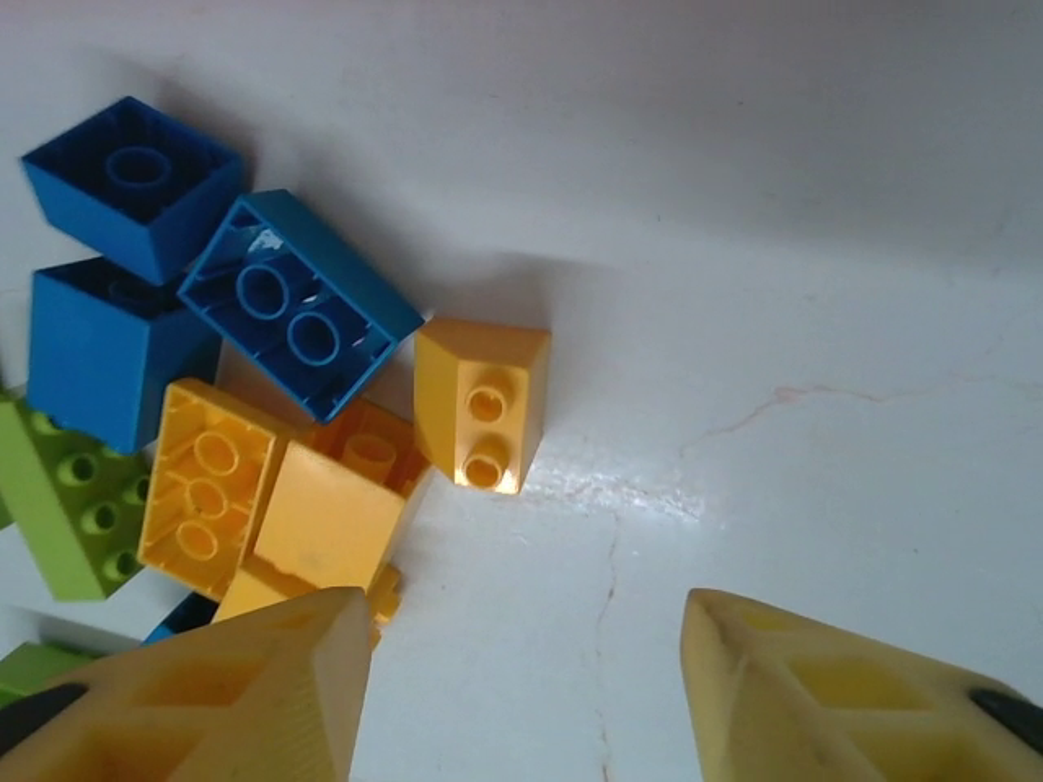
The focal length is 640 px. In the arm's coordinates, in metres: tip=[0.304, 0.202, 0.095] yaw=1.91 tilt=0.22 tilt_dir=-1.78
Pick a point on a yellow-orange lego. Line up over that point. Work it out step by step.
Yellow-orange lego: at (479, 386)
Spot straight below the gripper: (584, 417)
Offset right in the picture ≈ -0.019 m
Offset up in the picture ≈ 0.017 m
Picture right, in the arm's axes = (cos(yaw), sin(yaw)) = (cos(1.91), sin(1.91)) = (-0.333, 0.943)
Picture up, in the arm's axes = (-sin(yaw), cos(yaw)) = (-0.943, -0.333)
Move = offset right × picture right + offset up × picture up = -0.019 × (-0.333, 0.943) + 0.017 × (-0.943, -0.333) = (-0.010, -0.024) m
Goal = tip + move = (0.304, 0.202) + (-0.010, -0.024) = (0.294, 0.178) m
Distance to move = √((-0.010)² + (-0.024)²) = 0.026 m
Lined up before moving (within 0.02 m)? 0.026 ≥ 0.02, so no
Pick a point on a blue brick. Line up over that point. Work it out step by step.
Blue brick: at (114, 334)
Spot straight below the gripper: (584, 417)
Offset right in the picture ≈ -0.108 m
Offset up in the picture ≈ 0.024 m
Picture right, in the arm's axes = (cos(yaw), sin(yaw)) = (cos(1.91), sin(1.91)) = (-0.333, 0.943)
Picture up, in the arm's axes = (-sin(yaw), cos(yaw)) = (-0.943, -0.333)
Move = offset right × picture right + offset up × picture up = -0.108 × (-0.333, 0.943) + 0.024 × (-0.943, -0.333) = (0.013, -0.110) m
Goal = tip + move = (0.304, 0.202) + (0.013, -0.110) = (0.317, 0.092) m
Distance to move = √(0.013² + (-0.110)²) = 0.111 m
Lined up before moving (within 0.02 m)? 0.111 ≥ 0.02, so no
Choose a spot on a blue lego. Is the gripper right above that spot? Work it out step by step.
Blue lego: at (132, 183)
Spot straight below the gripper: (584, 417)
Offset right in the picture ≈ -0.099 m
Offset up in the picture ≈ 0.058 m
Picture right, in the arm's axes = (cos(yaw), sin(yaw)) = (cos(1.91), sin(1.91)) = (-0.333, 0.943)
Picture up, in the arm's axes = (-sin(yaw), cos(yaw)) = (-0.943, -0.333)
Move = offset right × picture right + offset up × picture up = -0.099 × (-0.333, 0.943) + 0.058 × (-0.943, -0.333) = (-0.022, -0.113) m
Goal = tip + move = (0.304, 0.202) + (-0.022, -0.113) = (0.282, 0.089) m
Distance to move = √((-0.022)² + (-0.113)²) = 0.115 m
Lined up (within 0.02 m)? 0.115 ≥ 0.02, so no
